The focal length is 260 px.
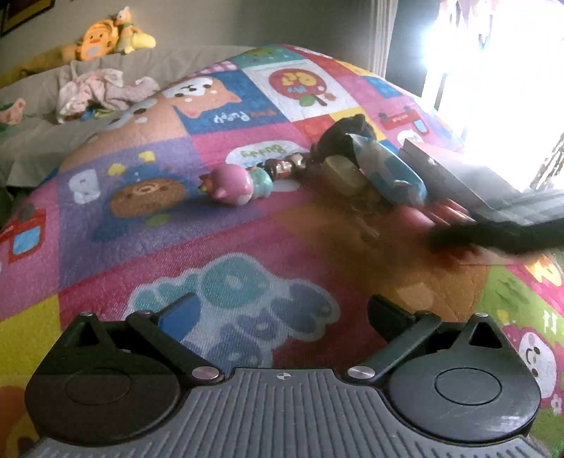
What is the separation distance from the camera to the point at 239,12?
101.1 cm

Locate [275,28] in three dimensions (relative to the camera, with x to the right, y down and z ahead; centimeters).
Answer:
(-3.4, -107.8, 108.2)

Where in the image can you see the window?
(494, 70)

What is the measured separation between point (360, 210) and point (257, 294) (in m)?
0.16

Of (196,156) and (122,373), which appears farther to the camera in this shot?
(196,156)

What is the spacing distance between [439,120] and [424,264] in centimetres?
58.8

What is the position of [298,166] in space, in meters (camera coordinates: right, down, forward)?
(0.018, -0.077, 0.301)

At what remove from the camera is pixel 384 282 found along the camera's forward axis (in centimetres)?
19.5

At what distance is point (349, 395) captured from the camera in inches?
2.08

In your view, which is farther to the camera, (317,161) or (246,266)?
(317,161)

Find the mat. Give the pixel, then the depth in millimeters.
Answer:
[247, 229], 226 millimeters

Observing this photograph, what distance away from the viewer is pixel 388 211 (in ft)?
0.94

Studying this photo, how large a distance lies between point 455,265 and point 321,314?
160 millimetres

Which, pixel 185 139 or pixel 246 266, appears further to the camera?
pixel 185 139

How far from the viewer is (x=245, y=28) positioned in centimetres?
106.7

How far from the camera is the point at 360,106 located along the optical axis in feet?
1.71

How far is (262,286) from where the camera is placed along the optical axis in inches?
7.00

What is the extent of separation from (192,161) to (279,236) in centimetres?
17.5

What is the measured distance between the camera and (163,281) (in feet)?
0.54
